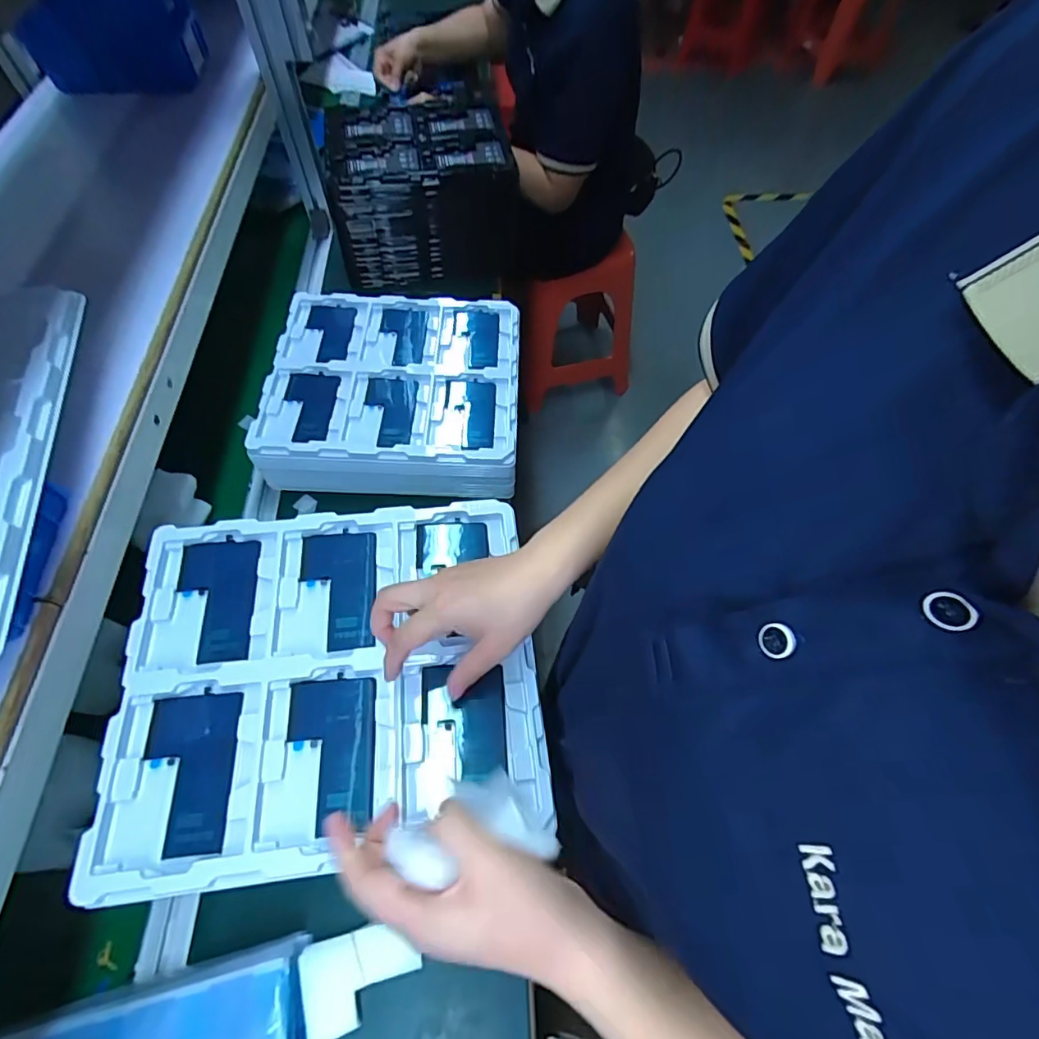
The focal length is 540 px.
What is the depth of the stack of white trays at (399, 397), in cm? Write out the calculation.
Edges: (247, 431), (517, 430)
Physical span ≈ 37.5 cm
Span in the image = √((517 - 247)² + (431 - 430)²) = 270 px
Distance = focal length · physical span / span in the image = 540 · 37.5 / 270 = 75.0 cm
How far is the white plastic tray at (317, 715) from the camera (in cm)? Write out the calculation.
Edges: (82, 835), (554, 832)
Physical span ≈ 38.2 cm
Span in the image = √((554 - 82)² + (835 - 832)²) = 472 px
Distance = focal length · physical span / span in the image = 540 · 38.2 / 472 = 43.7 cm
